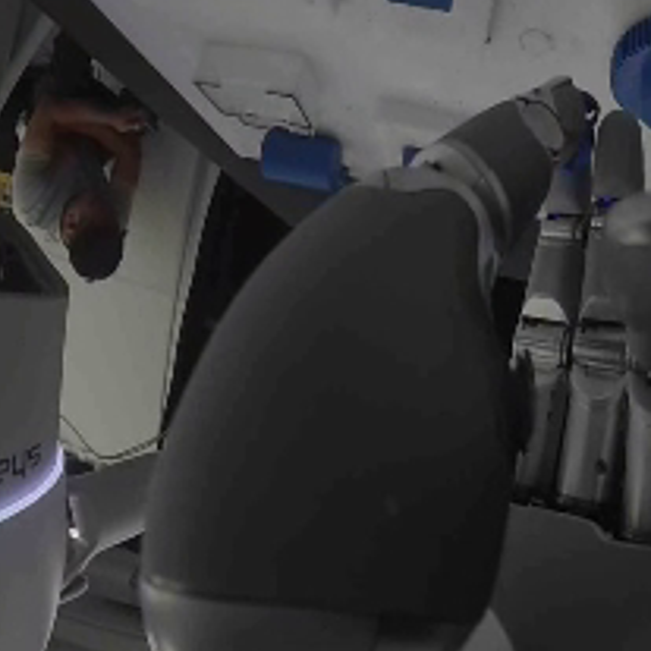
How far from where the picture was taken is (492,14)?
125 mm

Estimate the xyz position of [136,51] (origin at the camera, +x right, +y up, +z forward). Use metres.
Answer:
(-0.142, 0.143, 0.270)

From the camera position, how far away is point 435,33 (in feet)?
0.475

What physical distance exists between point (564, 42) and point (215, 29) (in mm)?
177

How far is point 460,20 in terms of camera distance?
5.22 inches

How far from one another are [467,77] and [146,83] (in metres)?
0.266

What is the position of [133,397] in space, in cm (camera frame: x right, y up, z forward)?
(-84.8, -26.1, 184.3)

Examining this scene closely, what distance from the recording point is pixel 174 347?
1843 mm

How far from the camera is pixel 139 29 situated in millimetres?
230

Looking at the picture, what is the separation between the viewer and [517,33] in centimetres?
13.8

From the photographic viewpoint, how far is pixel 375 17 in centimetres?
14.8

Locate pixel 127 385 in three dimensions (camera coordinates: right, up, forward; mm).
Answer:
(-877, -219, 1843)

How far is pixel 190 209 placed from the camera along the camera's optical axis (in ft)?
5.925

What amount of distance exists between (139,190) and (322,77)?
1.754 meters

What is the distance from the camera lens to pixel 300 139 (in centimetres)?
30.3

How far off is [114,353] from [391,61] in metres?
1.917

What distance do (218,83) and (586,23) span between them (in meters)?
0.189

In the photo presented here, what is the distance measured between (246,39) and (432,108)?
0.106 metres
